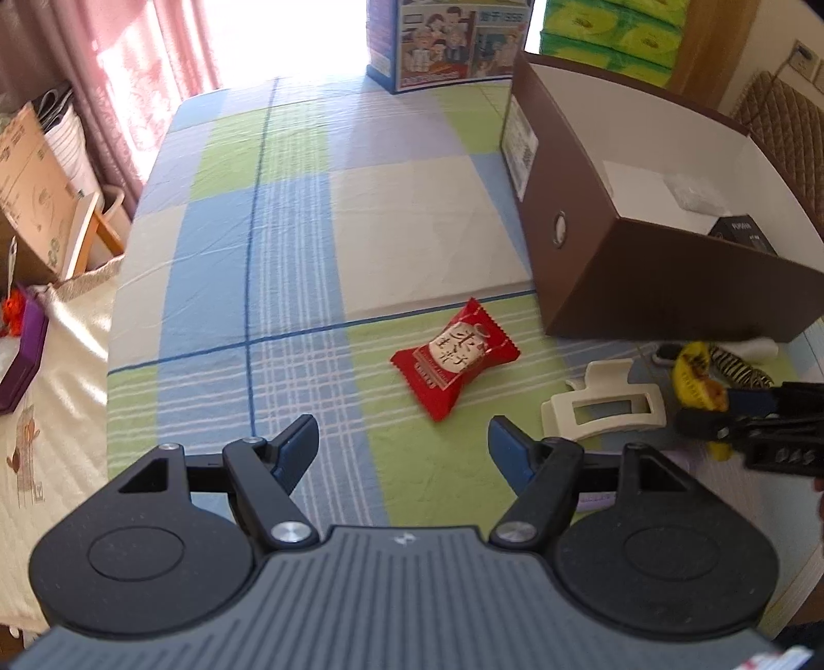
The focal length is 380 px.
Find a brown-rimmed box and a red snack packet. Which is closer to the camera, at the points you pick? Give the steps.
Brown-rimmed box: pixel (622, 264), depth ≈ 18.7 cm
Red snack packet: pixel (473, 342), depth ≈ 23.5 cm
Depths: 18.7 < 23.5
Closer to the camera: brown-rimmed box
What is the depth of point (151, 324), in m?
0.258
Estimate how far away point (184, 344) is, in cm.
25.2
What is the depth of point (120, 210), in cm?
112.1
